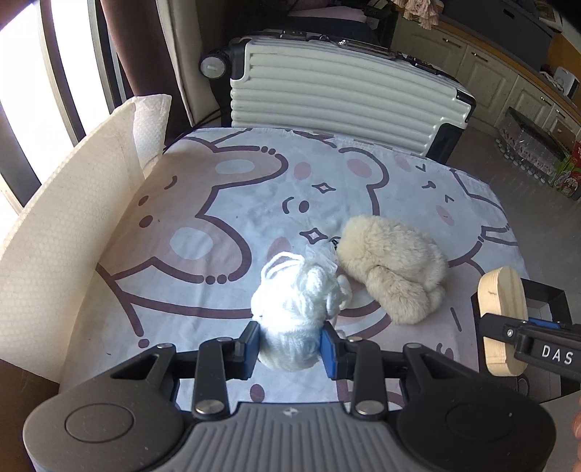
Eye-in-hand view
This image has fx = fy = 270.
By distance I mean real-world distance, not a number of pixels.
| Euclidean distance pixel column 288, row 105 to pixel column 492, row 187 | 87.2 cm |
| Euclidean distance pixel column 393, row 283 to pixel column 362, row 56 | 39.7 cm |
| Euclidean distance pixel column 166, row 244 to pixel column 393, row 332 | 31.4 cm |
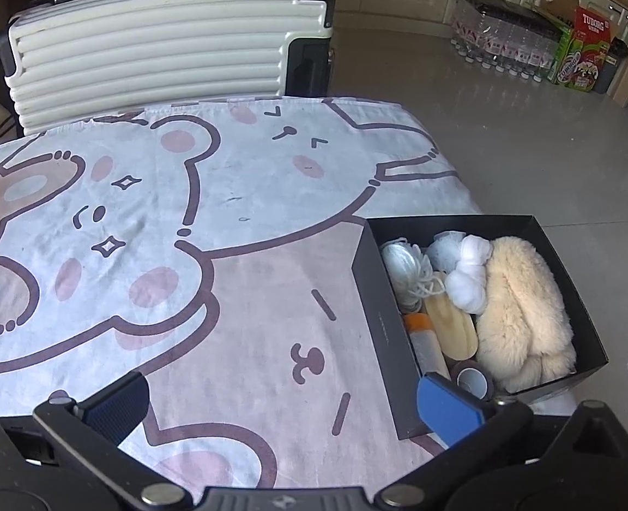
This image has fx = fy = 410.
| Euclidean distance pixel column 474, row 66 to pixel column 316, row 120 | 104.4 cm |
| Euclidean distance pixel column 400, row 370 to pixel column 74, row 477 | 26.5 cm |
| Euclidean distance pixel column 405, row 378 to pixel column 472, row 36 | 134.7 cm |
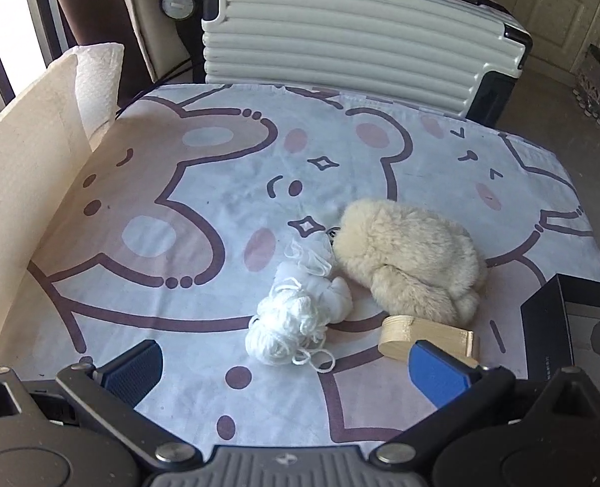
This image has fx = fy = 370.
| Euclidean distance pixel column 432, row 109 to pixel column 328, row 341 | 41.4 cm |
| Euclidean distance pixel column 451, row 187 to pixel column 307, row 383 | 30.5 cm |
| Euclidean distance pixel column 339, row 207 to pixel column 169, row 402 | 26.2 cm |
